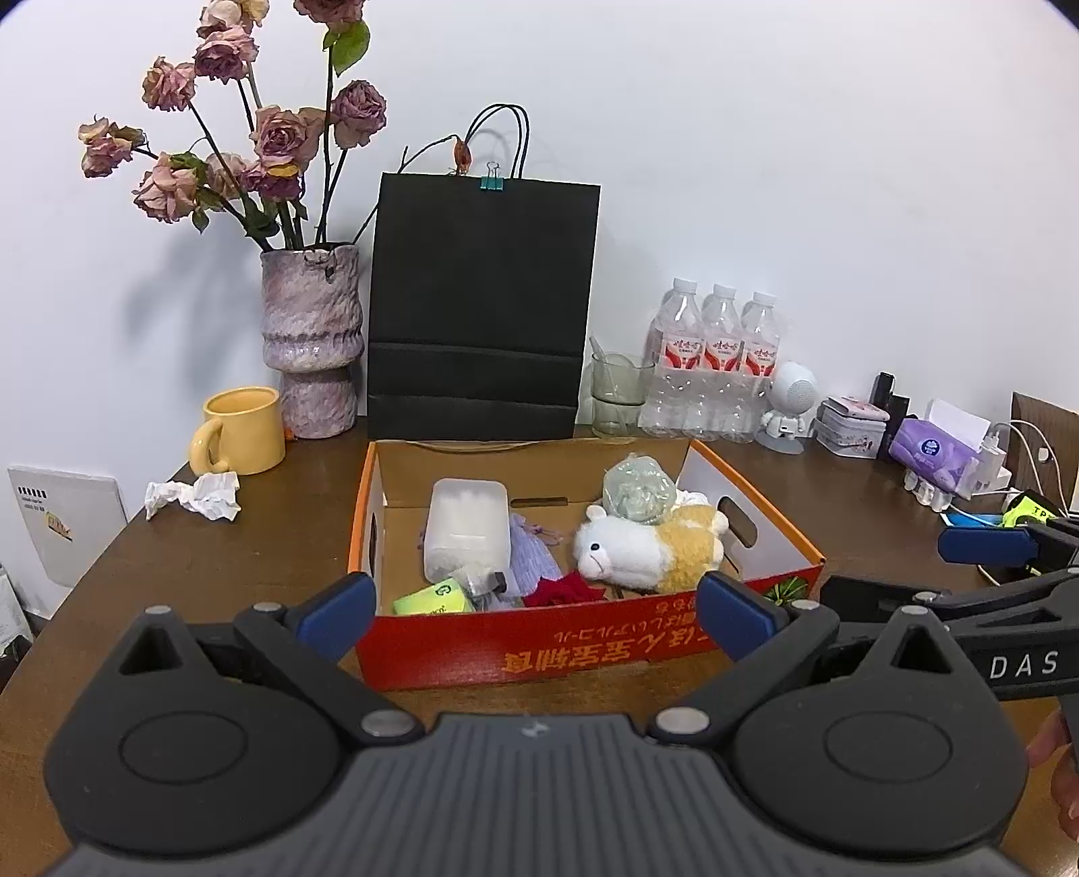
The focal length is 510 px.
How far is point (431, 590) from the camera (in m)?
0.336
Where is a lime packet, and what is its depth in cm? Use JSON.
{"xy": [435, 599], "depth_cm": 32.8}
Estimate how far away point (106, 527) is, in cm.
74.2
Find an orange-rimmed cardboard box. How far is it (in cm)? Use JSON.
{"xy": [594, 652], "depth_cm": 30.0}
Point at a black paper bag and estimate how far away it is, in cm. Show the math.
Position in the image: (483, 311)
Opposite edges: (369, 304), (587, 316)
Size in pixels = sqrt((587 - 369)**2 + (316 - 304)**2) = 218 px
Real size ~ 25.1 cm
Depth = focal length * real size / size in pixels = 510 * 25.1 / 218 = 58.7 cm
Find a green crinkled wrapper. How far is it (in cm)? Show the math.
Position in the image: (638, 490)
Opposite edges: (631, 520), (648, 456)
Size in pixels = sqrt((648 - 631)**2 + (520 - 456)**2) = 66 px
Real size ~ 5.5 cm
Depth = focal length * real size / size in pixels = 510 * 5.5 / 66 = 42.5 cm
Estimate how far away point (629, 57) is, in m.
0.518
